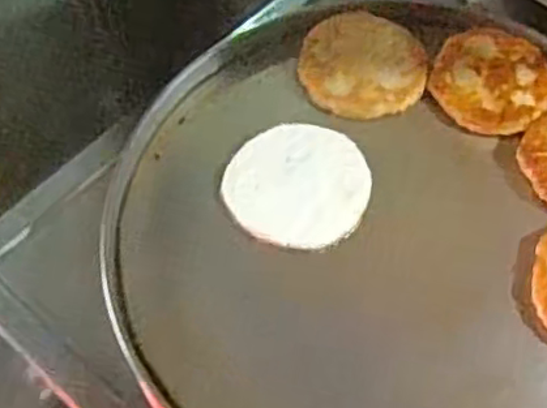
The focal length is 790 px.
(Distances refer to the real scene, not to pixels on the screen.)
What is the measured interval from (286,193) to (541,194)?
24.0 cm

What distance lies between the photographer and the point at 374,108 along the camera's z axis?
79.2cm

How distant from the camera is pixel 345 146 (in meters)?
0.77

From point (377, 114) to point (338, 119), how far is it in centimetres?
4.0

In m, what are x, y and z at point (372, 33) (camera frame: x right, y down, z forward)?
(0.103, -0.177, 0.827)

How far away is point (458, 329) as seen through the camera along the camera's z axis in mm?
677

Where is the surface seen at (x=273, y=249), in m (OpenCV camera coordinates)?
(0.000, 0.041, 0.709)

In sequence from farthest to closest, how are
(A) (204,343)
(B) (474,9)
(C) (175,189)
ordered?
(B) (474,9) → (C) (175,189) → (A) (204,343)

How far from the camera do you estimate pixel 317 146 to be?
30.23 inches

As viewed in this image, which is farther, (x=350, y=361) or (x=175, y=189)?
(x=175, y=189)

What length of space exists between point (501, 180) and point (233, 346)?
302 millimetres

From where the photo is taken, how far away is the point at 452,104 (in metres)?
0.78

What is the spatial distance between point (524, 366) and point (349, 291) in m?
0.16

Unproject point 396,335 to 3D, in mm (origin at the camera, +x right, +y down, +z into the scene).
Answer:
(106, 114, 675)

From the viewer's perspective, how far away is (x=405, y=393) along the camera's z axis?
64.9 centimetres

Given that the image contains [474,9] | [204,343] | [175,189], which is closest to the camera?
[204,343]

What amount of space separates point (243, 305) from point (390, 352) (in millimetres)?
132

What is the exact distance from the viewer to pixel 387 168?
762 mm

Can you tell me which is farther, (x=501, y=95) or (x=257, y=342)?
(x=501, y=95)

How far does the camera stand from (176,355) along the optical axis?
25.42 inches

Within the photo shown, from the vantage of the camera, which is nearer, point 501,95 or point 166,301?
point 166,301

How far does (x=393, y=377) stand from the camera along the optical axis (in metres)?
0.66

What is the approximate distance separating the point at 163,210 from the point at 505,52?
0.38m
